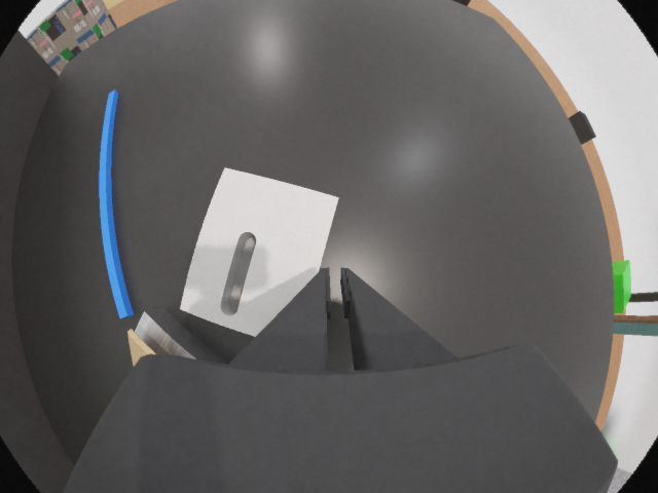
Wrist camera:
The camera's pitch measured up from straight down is 10°.
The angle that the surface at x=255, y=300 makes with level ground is 0°.
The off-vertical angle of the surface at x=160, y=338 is 89°.
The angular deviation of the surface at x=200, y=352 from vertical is 0°.
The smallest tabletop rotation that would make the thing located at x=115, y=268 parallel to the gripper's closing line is 68°.
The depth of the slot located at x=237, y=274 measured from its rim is 2 centimeters.
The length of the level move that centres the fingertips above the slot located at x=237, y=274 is 6 centimeters.
